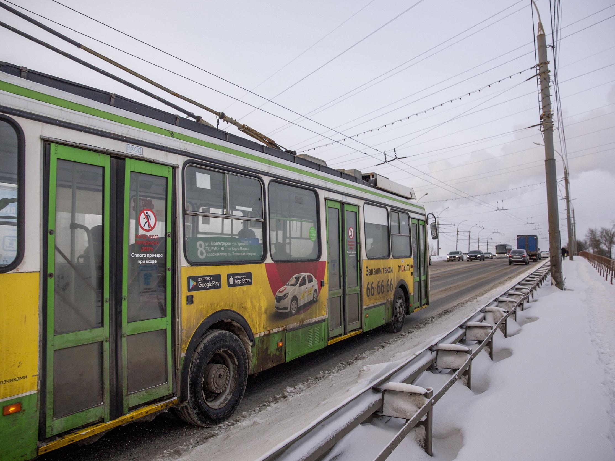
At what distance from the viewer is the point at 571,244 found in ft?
131

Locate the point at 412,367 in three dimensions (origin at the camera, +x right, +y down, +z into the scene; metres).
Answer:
(1.11, 1.44, 3.96)

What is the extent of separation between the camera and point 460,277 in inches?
912

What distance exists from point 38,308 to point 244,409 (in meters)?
2.55

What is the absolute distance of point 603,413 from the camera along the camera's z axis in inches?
131

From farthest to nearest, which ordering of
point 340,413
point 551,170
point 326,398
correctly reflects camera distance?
point 551,170, point 326,398, point 340,413

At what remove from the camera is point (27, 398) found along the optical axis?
8.82ft

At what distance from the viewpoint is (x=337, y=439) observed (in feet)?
8.13

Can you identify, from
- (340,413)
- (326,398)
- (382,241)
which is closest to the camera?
(340,413)

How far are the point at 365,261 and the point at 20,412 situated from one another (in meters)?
5.65

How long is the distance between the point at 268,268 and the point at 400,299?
495 centimetres

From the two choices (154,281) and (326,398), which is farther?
(326,398)

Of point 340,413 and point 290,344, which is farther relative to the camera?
point 290,344

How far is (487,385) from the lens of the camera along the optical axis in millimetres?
4334

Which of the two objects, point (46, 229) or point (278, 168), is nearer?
point (46, 229)

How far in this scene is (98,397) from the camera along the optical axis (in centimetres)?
310

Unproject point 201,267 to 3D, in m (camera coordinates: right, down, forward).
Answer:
(-1.10, 0.38, 4.01)

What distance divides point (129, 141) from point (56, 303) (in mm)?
1506

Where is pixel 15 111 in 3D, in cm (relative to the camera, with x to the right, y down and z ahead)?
(-210, -85, 280)

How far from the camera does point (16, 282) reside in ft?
8.87

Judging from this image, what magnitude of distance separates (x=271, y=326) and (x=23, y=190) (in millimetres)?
3017

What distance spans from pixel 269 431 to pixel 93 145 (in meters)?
3.07

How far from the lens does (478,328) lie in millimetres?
5601
